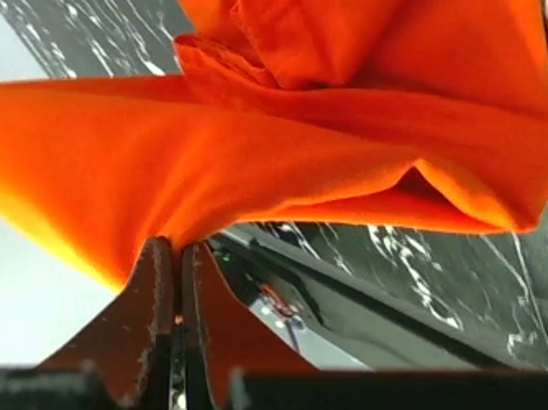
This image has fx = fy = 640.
pixel 210,59 depth estimate ... 9.7 inches.
pixel 340,343 depth estimate ... 25.2 inches.
pixel 358,243 depth estimate ... 17.3 inches.
the cloth at 312,7 depth estimate ... 8.7 inches.
pixel 82,40 depth estimate ... 21.1 inches.
pixel 478,405 depth estimate ... 1.4 inches.
camera depth of pixel 525,74 ... 8.3 inches.
sensor-to-pixel 545,227 distance ... 11.2 inches.
